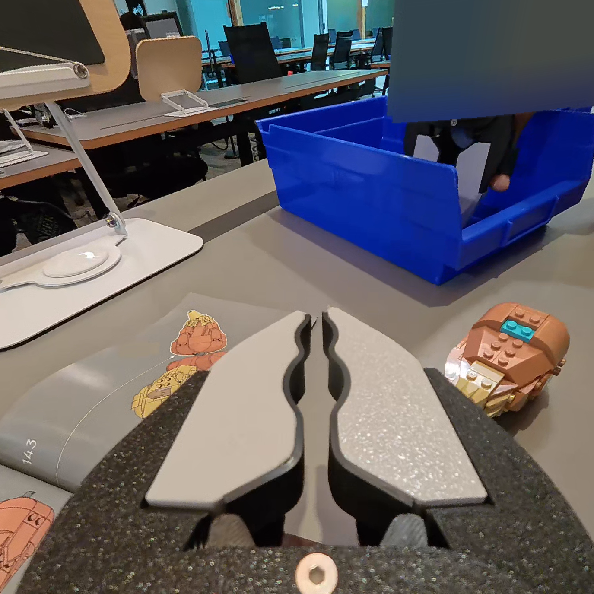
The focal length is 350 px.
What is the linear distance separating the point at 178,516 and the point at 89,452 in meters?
0.149

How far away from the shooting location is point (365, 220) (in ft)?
1.137

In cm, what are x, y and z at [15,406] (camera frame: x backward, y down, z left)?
(-20.3, 6.3, 15.8)

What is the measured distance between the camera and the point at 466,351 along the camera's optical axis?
0.614ft

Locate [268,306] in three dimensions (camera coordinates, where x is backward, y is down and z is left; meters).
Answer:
(-0.305, 0.010, 0.023)

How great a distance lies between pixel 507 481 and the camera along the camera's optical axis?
6.0cm

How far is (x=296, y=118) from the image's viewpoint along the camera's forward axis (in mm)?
460

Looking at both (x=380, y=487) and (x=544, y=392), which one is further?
(x=544, y=392)

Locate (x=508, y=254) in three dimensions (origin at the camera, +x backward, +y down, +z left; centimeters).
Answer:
(-33.7, -4.1, -21.0)

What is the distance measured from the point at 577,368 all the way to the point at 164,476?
256 millimetres

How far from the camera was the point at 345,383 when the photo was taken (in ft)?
0.291

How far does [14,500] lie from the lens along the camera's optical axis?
0.516ft

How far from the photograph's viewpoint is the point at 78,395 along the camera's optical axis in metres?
0.204

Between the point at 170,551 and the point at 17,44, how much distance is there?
1.499 feet

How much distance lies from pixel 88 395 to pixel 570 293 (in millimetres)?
360

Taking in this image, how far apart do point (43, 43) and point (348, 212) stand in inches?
12.57

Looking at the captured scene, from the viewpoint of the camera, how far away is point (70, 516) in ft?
0.196

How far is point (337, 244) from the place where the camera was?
391mm

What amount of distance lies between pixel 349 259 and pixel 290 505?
0.305m

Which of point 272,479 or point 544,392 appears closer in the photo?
point 272,479

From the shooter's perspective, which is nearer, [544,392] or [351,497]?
[351,497]
